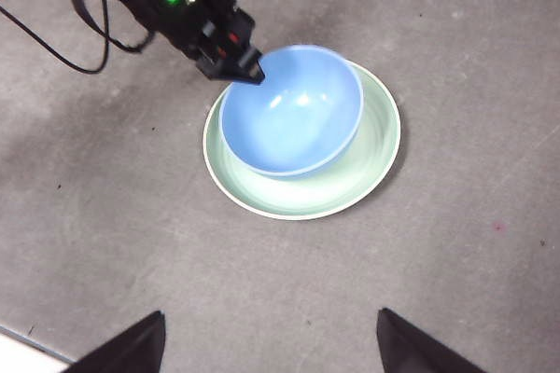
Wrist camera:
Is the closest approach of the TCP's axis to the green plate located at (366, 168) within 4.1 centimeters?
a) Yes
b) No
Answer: b
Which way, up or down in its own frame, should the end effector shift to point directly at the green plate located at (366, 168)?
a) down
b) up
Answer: a
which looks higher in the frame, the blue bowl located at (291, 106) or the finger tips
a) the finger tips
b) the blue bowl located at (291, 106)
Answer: b
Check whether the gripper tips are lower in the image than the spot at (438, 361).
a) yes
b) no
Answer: b
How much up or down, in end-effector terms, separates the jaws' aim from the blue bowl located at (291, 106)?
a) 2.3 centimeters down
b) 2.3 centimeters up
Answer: b
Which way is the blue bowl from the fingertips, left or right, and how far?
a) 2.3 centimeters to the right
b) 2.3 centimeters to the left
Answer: a
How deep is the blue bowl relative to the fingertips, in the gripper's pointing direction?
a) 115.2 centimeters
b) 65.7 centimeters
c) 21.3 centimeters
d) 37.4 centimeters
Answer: d
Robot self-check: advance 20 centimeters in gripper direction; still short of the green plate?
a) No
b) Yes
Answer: b
